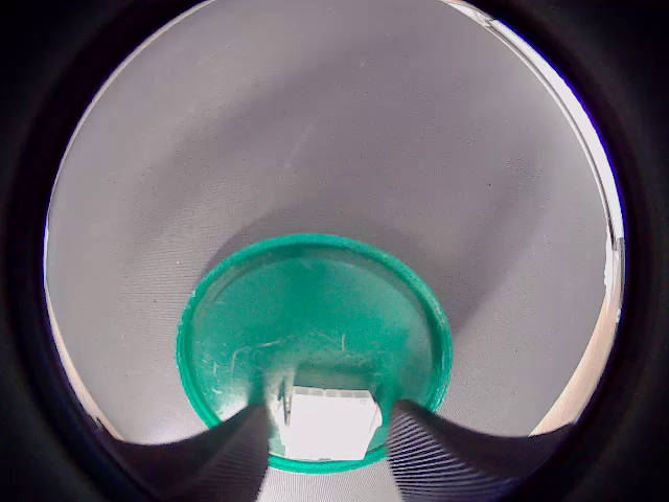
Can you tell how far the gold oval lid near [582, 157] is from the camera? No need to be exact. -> I don't see any gold oval lid in this image.
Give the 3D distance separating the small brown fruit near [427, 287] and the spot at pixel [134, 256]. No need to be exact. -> I can't tell, because I don't see any small brown fruit.
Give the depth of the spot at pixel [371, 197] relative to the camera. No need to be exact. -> It's about 79 mm away.
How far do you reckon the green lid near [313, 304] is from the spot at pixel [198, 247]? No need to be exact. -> My estimate is 36 mm.
